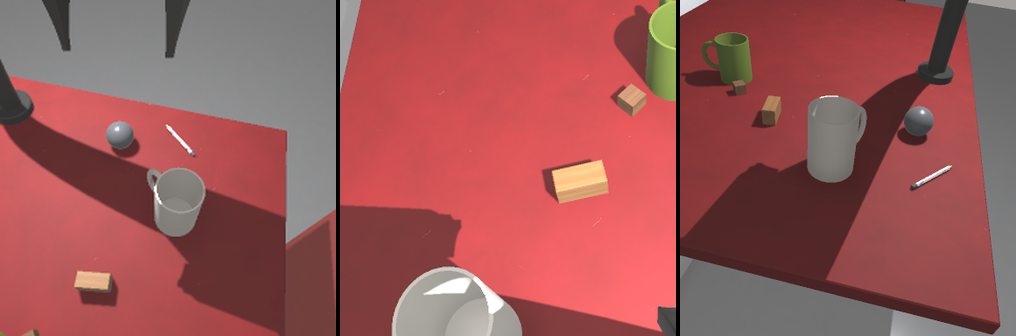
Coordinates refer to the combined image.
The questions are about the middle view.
<question>depth from camera for the block at 580,181</question>
<answer>roughly 473 millimetres</answer>
<question>From the camera, how far is the surface at 361,263?</question>
<answer>roughly 523 millimetres</answer>
<question>Which is nearer in depth, the mug at 454,310 or the surface at 360,62?</question>
<answer>the mug at 454,310</answer>
<question>How far does the cube at 632,100 lie from the point of view of this shot?</question>
<answer>roughly 512 millimetres</answer>
<question>Relative to the camera, is the surface at 453,127 farther off than the surface at 487,277? True or false?</question>
<answer>true</answer>
<question>Does the surface at 526,301 lie farther from the camera than the surface at 601,7? True or false?</question>
<answer>false</answer>
